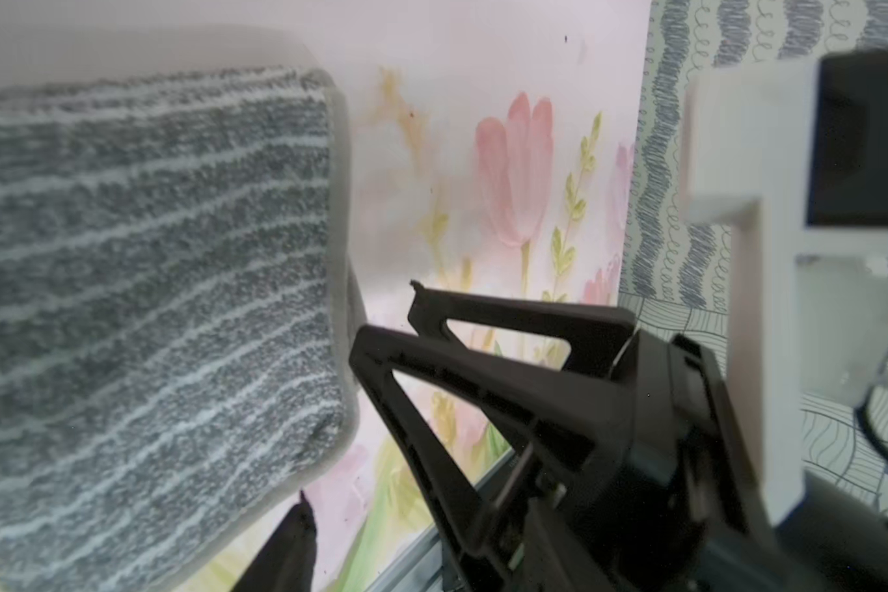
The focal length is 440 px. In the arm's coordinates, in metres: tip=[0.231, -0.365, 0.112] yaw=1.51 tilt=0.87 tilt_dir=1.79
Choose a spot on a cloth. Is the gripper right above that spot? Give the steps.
Cloth: at (84, 248)
Where the gripper would land: (232, 391)
Gap right in the picture ≈ -0.035 m
Gap up in the picture ≈ 0.052 m
Picture right, in the arm's axes = (cos(yaw), sin(yaw)) = (cos(1.51), sin(1.51)) = (0.061, 0.998)
Picture up, in the arm's axes = (-sin(yaw), cos(yaw)) = (-0.998, 0.061)
Move = gap right * picture right + gap up * picture up = -0.035 * (0.061, 0.998) + 0.052 * (-0.998, 0.061) = (-0.054, -0.032) m
Target = tip + move = (0.231, -0.365) + (-0.054, -0.032) = (0.177, -0.397) m
Length of the move = sqrt((-0.054)^2 + (-0.032)^2) = 0.063 m
Lined up (within 0.02 m)? 0.063 >= 0.02, so no
